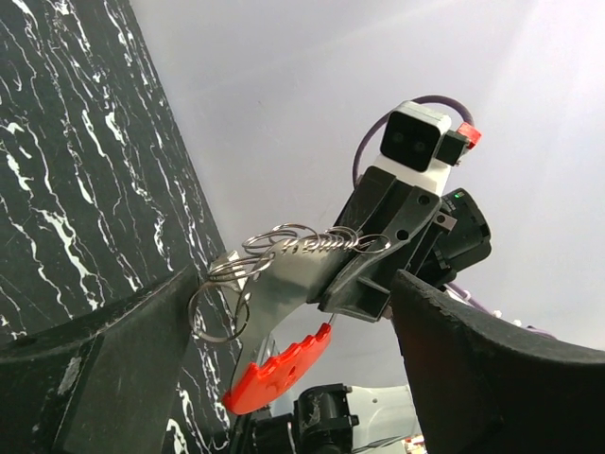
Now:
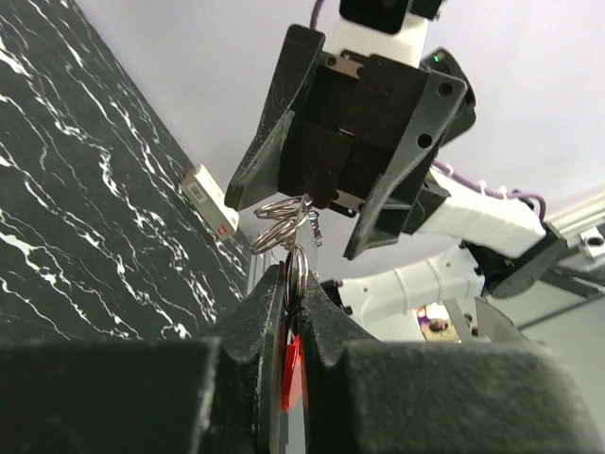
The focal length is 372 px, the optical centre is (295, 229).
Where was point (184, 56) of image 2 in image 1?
[242, 159]
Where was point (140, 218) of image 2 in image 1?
hidden
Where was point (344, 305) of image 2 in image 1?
[350, 414]
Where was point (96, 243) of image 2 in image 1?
[136, 288]
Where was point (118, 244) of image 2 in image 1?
hidden
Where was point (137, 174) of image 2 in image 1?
[180, 242]
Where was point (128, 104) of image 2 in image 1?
[186, 185]
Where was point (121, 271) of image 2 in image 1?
hidden
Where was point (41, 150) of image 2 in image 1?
[116, 199]
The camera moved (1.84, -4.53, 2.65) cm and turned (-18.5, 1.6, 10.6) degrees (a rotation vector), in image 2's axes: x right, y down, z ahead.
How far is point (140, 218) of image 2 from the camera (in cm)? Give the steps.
In image 1: hidden, so can't triangulate
Depth ≈ 43.6 cm
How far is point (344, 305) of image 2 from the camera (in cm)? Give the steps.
In image 1: (350, 414)
Lens distortion: small
With the camera's turn undone = (350, 414) rotated by (18.5, -1.6, -10.6) degrees = (354, 270)
Disparity in y = 270 − 305 = -35 px
Pixels from centre = 270 − 229 = 41 px
Depth = (focal length × move down − pixels from centre × move ahead) / disparity = (372 × (-4.53) − 41 × 2.65) / (-35) = (-1685.16 − 108.65) / (-35) = -1793.81 / (-35) = 51.3 cm
